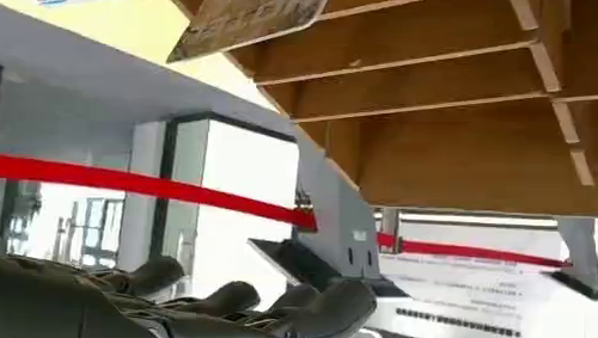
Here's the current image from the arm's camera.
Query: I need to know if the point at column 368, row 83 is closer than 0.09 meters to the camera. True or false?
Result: false
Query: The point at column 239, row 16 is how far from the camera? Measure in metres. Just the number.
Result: 0.14
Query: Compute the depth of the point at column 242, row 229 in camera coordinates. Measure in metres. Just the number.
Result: 3.54
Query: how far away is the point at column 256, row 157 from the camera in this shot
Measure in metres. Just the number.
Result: 3.77
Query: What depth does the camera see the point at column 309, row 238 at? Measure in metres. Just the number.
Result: 1.60
